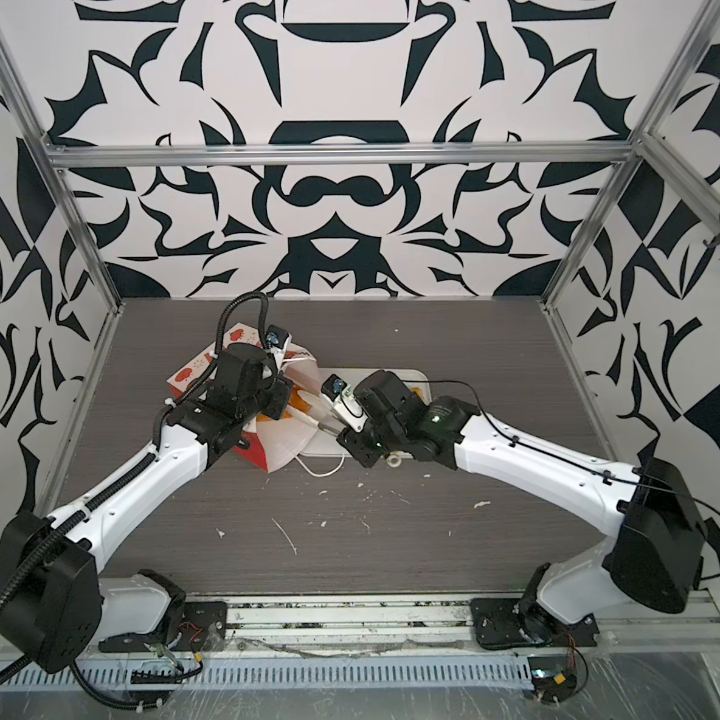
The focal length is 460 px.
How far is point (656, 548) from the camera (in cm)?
40.9
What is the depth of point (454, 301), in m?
1.263
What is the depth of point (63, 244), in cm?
104.6
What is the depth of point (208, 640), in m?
0.732
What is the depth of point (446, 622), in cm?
76.3
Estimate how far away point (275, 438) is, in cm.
94.1
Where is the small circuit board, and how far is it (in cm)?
(553, 679), 70.8 cm
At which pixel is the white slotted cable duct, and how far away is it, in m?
(323, 671), 0.715 m
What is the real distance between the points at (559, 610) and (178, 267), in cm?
105.2
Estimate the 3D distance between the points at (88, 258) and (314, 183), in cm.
58.6
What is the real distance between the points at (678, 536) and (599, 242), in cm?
83.2
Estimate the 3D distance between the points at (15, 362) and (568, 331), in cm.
128.8
